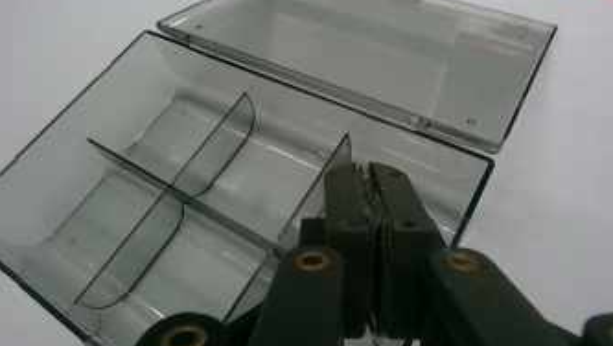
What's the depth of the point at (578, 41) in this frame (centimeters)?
Estimated at 21.2 cm.
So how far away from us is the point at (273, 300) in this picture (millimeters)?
That's 61 mm.
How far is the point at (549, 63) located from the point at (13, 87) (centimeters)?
34.0 cm
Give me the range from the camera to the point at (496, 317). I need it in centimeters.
5.5 cm.
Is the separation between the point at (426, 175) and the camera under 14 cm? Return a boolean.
false
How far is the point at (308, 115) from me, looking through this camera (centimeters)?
Looks like 20.2 cm.
